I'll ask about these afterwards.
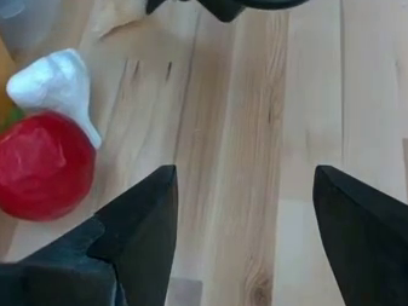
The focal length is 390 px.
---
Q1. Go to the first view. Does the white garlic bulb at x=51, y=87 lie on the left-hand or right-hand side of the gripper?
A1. left

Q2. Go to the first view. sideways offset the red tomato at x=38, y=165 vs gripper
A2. 10.9 centimetres left

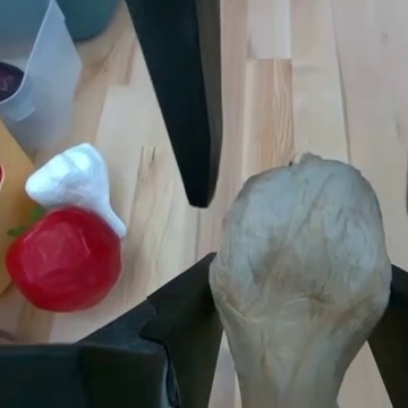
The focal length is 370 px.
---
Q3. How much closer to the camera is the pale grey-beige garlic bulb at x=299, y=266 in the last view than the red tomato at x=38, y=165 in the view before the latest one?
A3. 15.3 centimetres

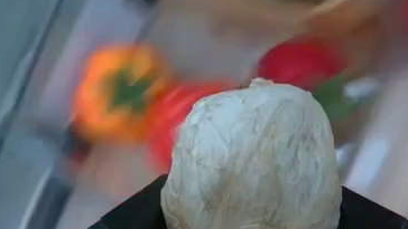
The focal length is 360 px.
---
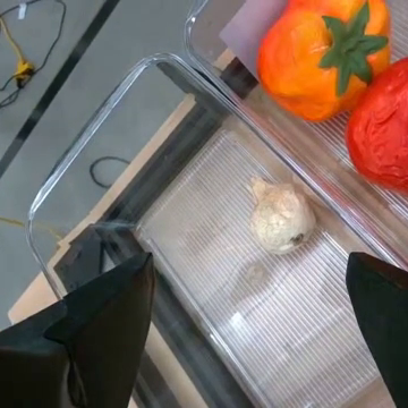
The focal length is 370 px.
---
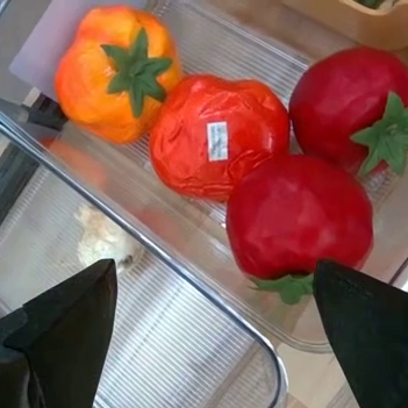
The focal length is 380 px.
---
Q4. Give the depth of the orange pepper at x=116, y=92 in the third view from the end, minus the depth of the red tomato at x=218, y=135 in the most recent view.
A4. 6.9 centimetres

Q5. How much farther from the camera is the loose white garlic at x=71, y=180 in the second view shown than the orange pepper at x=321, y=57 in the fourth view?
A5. 5.2 centimetres

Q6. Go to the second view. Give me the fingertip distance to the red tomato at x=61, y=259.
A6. 16.5 centimetres

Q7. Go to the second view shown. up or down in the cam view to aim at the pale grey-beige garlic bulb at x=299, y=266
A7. up

